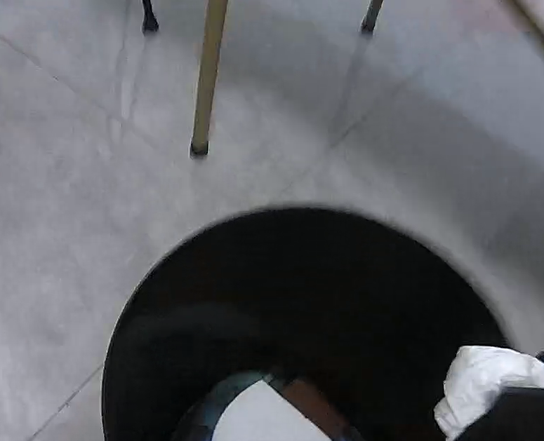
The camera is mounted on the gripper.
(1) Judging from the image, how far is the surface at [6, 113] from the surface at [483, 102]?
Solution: distance from the surface at [6, 113] to the surface at [483, 102] is roughly 73.6 cm
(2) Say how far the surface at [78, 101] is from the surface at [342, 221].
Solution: Between the surface at [78, 101] and the surface at [342, 221], the distance is 52.6 cm.
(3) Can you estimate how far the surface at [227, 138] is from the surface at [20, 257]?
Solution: The segment joining the surface at [20, 257] and the surface at [227, 138] has a length of 29.8 cm.
